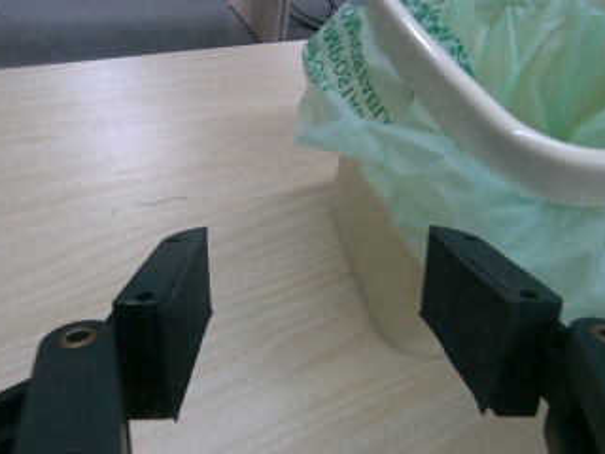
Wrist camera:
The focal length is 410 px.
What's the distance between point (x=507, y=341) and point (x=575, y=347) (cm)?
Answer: 1.0
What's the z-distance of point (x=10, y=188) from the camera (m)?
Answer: 0.267
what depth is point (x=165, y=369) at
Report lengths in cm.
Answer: 7.1
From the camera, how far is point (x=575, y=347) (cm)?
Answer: 6.4
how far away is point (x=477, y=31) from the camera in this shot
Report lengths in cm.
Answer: 23.2
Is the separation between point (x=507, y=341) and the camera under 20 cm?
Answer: Yes
